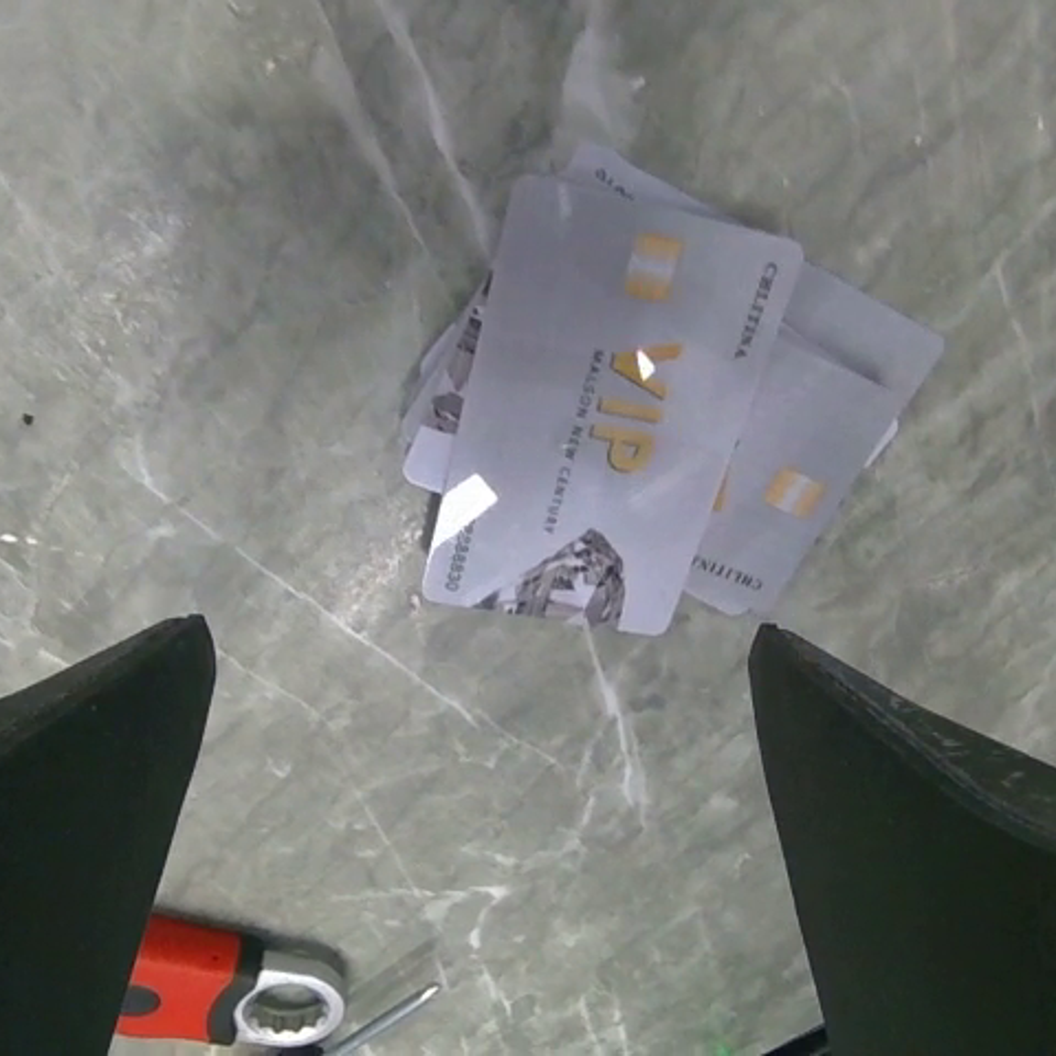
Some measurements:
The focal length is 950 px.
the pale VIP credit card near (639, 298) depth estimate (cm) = 17.1
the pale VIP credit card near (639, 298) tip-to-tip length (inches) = 3.3
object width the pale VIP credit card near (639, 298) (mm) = 53
